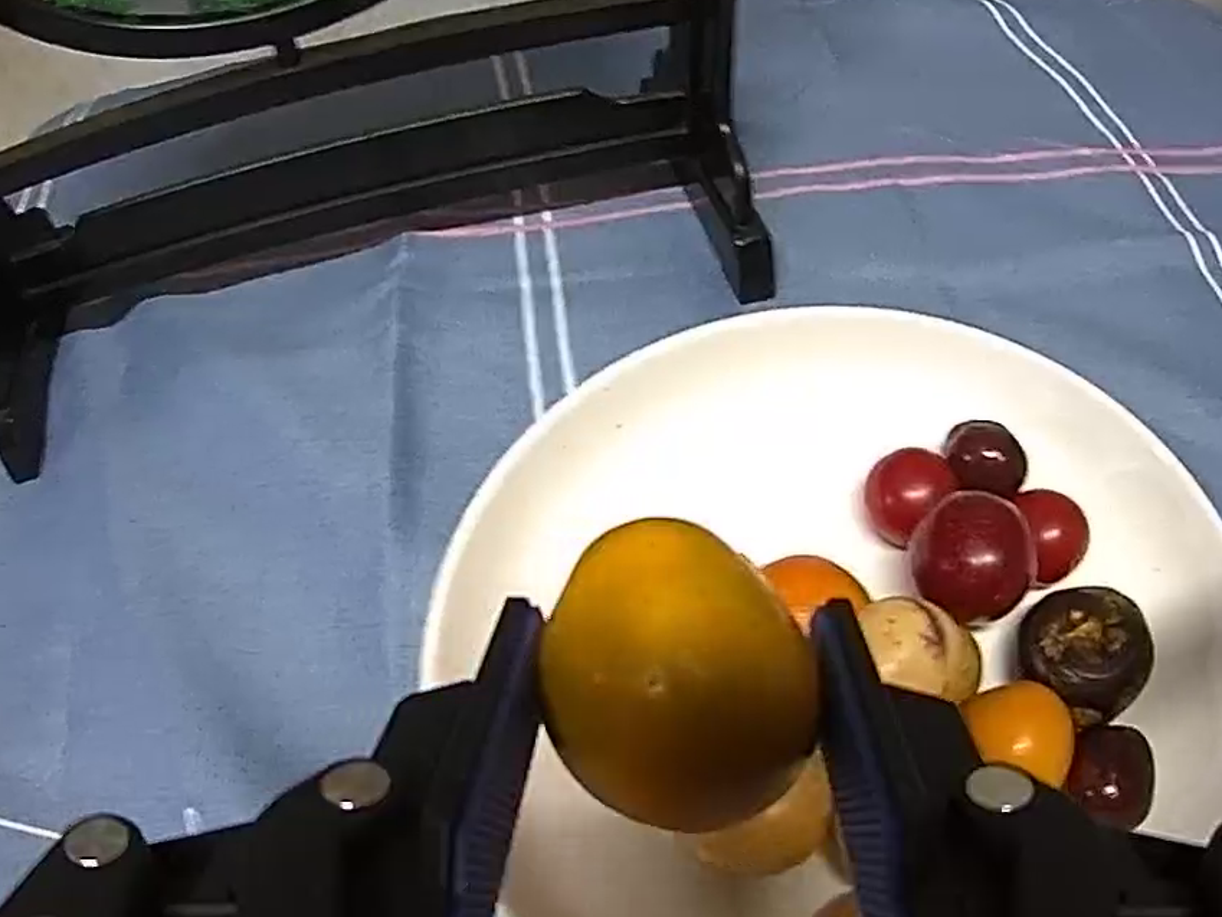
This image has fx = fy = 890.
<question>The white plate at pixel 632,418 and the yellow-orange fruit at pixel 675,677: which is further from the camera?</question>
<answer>The white plate</answer>
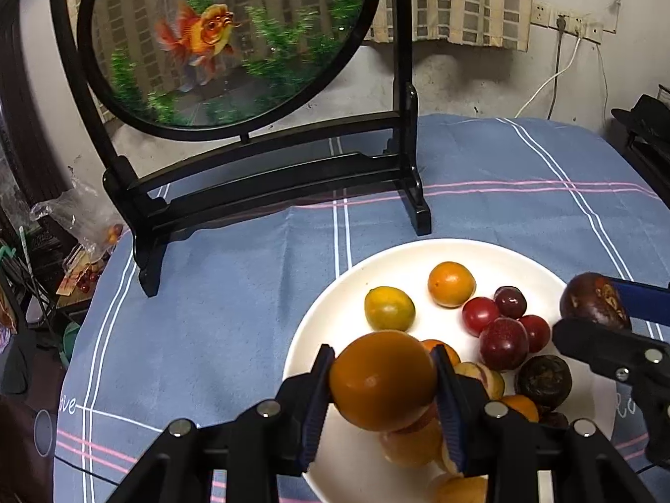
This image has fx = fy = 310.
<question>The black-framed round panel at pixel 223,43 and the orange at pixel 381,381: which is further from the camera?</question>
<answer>The black-framed round panel</answer>
